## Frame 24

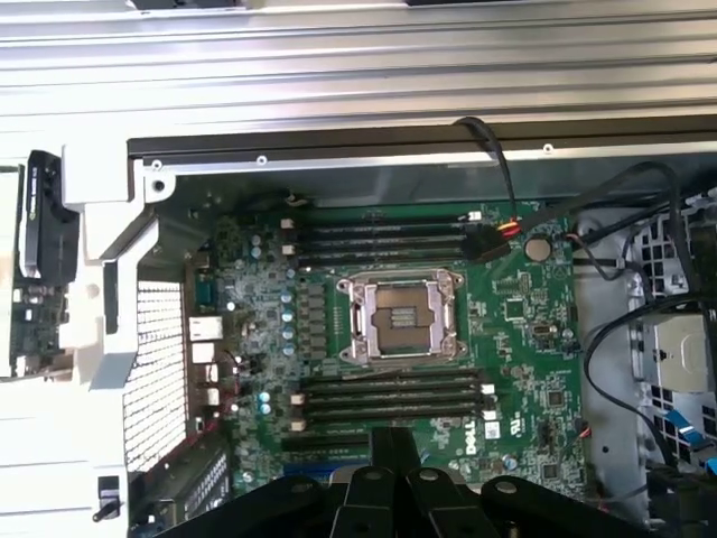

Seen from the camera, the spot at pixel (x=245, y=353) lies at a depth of 0.36 m.
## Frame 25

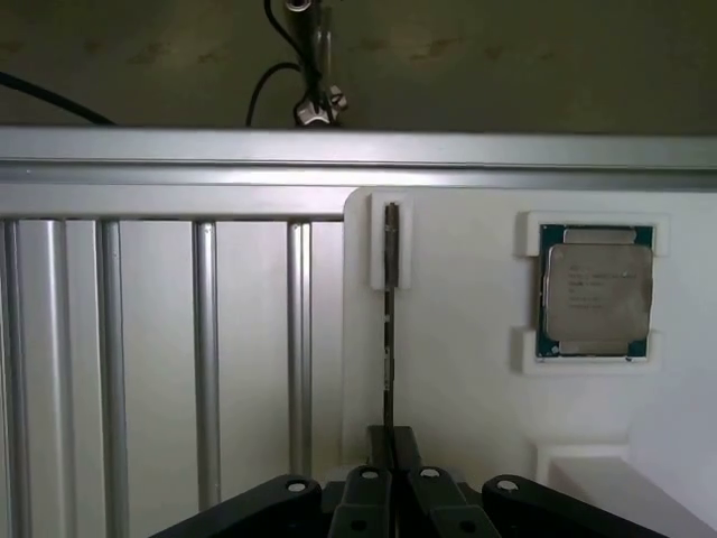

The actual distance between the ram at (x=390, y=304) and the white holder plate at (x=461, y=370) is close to 0.04 m.
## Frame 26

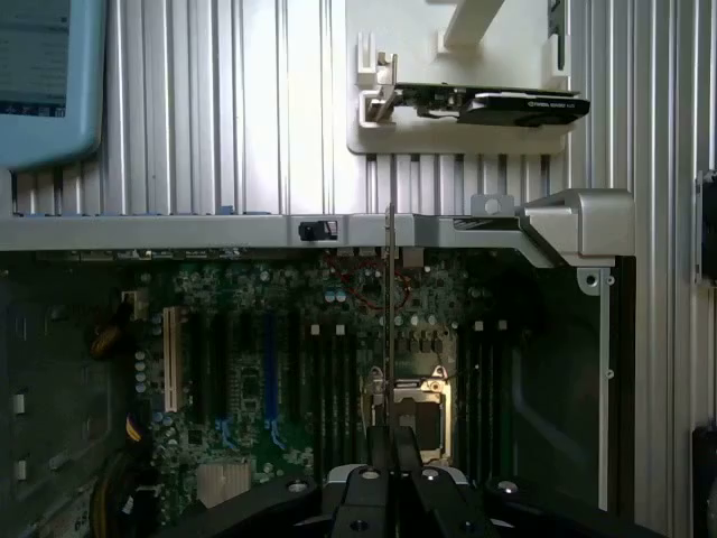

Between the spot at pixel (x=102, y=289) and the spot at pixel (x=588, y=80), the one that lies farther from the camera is the spot at pixel (x=588, y=80).
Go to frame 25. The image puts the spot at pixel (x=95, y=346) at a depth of 0.18 m.
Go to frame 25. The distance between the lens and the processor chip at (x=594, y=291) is 0.17 m.
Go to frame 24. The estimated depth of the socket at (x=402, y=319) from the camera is 0.36 m.
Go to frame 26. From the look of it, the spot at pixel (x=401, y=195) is 0.40 m from the camera.
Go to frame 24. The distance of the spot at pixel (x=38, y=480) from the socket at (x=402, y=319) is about 0.33 m.
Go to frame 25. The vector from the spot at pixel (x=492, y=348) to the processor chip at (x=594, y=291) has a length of 0.04 m.
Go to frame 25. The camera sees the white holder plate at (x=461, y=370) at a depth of 0.18 m.
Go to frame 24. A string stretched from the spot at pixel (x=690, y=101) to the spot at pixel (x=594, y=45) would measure 0.10 m.
